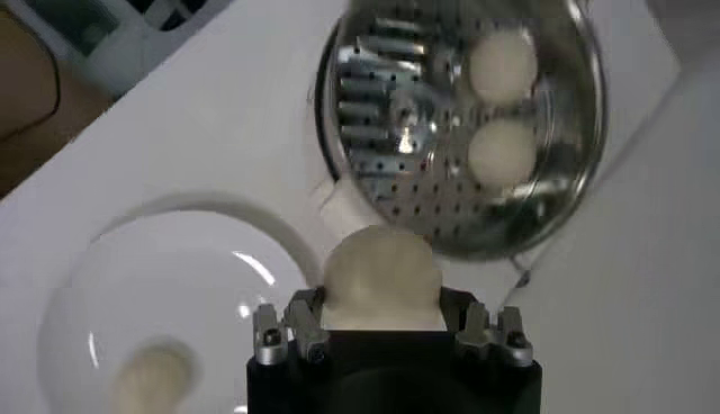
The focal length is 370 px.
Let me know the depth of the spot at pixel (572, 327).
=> Close to 53.0 cm.
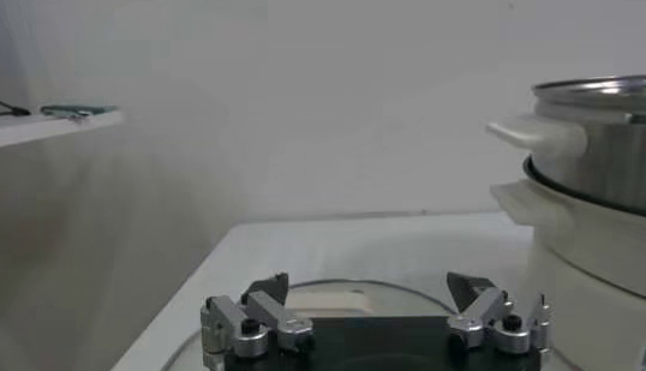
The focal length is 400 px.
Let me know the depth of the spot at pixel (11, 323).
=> Close to 83.5 cm.
